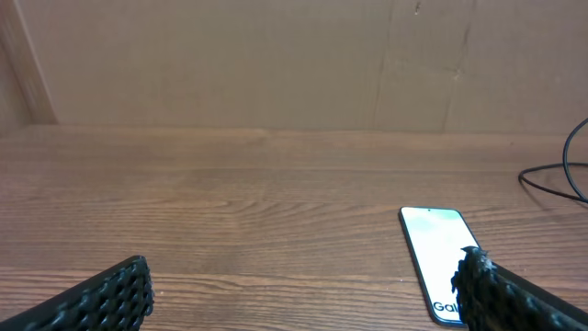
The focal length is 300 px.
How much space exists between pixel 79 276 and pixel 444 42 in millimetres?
642

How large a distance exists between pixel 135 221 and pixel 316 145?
0.319 metres

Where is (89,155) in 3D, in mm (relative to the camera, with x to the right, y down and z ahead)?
(-350, -18, 505)

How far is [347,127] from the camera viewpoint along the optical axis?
2.038 feet

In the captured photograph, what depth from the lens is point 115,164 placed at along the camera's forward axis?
485 millimetres

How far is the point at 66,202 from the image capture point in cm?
39.4

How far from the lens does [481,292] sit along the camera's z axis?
8.1 centimetres

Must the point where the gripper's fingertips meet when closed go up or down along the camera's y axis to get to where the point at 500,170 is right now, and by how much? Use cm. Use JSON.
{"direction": "up", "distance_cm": 2.7}

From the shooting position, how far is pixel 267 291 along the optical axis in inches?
11.12

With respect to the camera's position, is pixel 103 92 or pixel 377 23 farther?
pixel 103 92

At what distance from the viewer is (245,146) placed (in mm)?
545

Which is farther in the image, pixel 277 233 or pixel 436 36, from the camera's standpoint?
pixel 436 36

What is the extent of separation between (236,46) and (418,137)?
39.2 cm

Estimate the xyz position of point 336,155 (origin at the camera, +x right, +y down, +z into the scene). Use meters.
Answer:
(0.073, -0.018, 0.518)

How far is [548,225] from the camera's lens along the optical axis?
367 mm

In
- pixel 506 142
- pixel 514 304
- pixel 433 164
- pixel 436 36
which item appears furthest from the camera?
pixel 506 142

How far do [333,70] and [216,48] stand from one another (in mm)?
221

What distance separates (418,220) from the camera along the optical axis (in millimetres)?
361

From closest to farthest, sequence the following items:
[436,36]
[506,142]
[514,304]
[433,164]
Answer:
[514,304], [433,164], [436,36], [506,142]

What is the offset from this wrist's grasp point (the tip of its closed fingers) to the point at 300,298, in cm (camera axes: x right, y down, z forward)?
(0.7, 8.9, 18.1)

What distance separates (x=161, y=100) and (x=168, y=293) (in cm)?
43.5

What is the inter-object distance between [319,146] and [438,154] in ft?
0.694

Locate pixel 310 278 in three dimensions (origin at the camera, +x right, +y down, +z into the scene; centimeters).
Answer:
(1.5, 11.1, 29.7)

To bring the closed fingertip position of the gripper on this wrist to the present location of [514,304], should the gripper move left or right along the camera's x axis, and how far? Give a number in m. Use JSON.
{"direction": "right", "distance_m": 0.053}

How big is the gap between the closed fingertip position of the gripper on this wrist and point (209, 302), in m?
0.213

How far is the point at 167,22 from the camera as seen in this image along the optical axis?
532mm
